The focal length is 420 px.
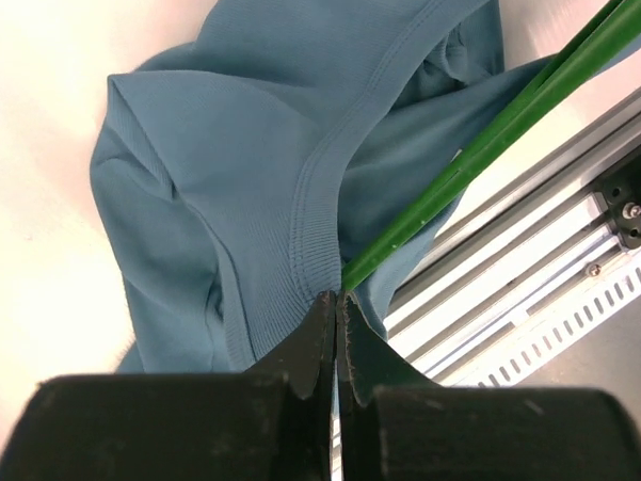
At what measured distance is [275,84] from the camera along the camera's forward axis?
0.235 meters

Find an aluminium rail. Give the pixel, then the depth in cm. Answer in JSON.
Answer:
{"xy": [542, 247], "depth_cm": 32.3}

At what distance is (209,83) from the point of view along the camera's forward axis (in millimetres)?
218

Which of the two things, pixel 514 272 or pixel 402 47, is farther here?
pixel 514 272

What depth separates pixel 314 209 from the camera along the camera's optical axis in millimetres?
167

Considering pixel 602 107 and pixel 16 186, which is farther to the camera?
pixel 602 107

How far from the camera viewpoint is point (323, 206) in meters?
0.167

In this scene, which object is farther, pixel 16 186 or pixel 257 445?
pixel 16 186

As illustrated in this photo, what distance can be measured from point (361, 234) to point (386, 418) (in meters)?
0.213

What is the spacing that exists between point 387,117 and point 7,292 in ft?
0.869

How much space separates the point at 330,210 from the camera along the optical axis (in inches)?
6.50

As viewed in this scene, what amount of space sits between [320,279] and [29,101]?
214mm

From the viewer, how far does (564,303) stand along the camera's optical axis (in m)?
0.337

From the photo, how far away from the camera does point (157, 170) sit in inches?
9.42

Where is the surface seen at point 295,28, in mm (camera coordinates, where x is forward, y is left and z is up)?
(235, 14, 119)

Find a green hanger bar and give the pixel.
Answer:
[473, 155]

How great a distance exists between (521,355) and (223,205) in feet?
0.929

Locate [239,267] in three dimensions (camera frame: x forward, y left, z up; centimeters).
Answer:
(18.5, 3.6, -1.2)

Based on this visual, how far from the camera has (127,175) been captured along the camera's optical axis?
0.823 feet
